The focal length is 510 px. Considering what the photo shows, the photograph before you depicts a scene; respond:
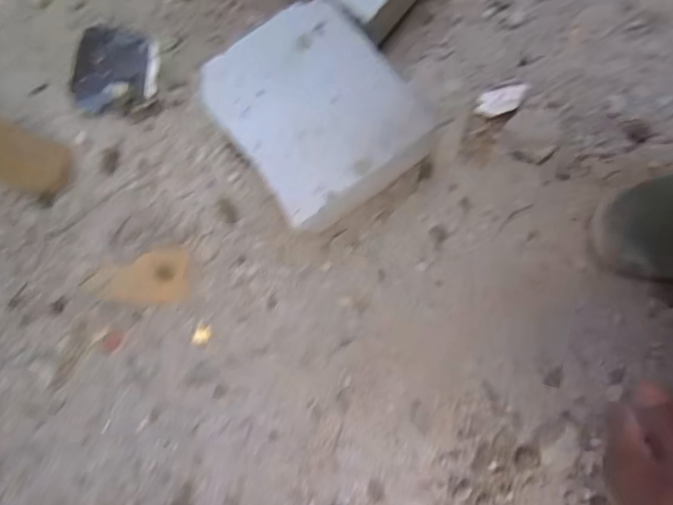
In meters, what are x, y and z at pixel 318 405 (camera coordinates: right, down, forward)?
(-0.018, 0.154, 0.509)

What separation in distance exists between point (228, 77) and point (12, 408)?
39.3cm

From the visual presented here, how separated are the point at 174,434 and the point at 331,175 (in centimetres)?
29.7

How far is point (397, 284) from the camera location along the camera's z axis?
52.6cm

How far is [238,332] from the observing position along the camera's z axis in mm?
519

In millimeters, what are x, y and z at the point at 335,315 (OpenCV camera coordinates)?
(-1, 65, 520)

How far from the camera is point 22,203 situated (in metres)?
0.549

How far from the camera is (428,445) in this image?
0.501m

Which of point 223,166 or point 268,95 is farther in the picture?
point 223,166

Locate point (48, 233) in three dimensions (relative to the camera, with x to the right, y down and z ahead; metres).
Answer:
(-0.310, -0.020, 0.544)

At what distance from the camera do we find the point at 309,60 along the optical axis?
1.628ft

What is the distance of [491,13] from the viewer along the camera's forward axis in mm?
580

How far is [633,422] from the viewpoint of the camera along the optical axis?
0.311 metres

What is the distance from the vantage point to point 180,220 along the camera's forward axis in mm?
544

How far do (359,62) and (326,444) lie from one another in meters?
0.378

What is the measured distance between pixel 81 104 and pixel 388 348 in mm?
432

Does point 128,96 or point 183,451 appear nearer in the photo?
point 183,451

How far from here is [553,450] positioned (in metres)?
0.487

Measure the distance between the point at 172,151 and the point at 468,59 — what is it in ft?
1.148

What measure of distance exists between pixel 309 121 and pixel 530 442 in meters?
0.378

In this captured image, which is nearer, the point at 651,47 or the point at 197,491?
the point at 197,491
